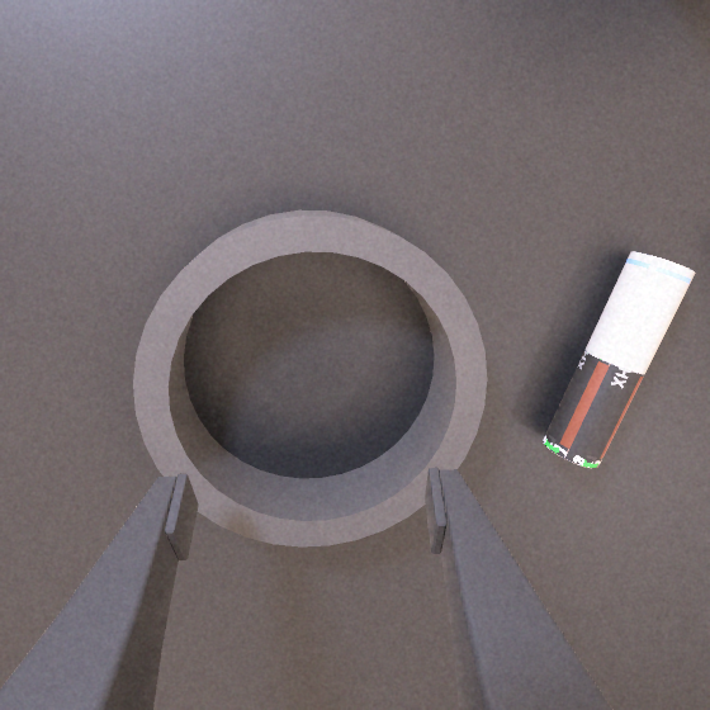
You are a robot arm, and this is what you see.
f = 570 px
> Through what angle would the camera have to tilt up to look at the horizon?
Approximately 71 deg.
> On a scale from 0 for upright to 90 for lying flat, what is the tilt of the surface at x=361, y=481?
Approximately 0 deg.
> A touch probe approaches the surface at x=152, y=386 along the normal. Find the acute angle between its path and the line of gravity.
Approximately 0 deg.
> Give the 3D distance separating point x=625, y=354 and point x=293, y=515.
Approximately 10.7 cm.
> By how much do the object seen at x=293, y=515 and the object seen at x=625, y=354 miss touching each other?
Approximately 3.1 cm.
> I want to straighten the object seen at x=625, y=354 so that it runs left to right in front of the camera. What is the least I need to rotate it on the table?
Approximately 71 deg.
